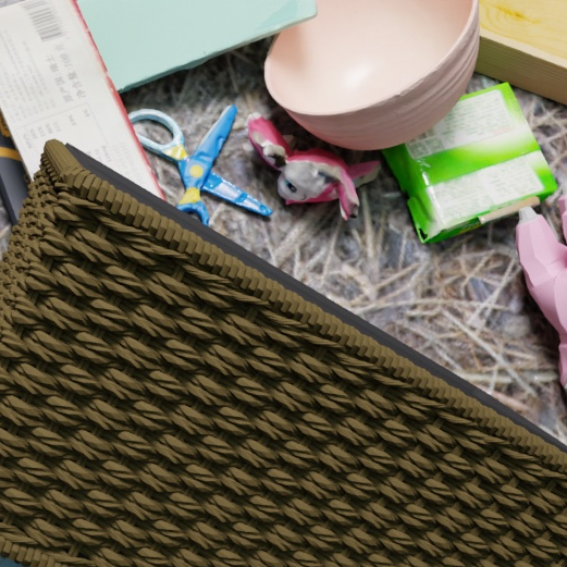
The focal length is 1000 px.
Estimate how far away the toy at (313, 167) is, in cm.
70.9
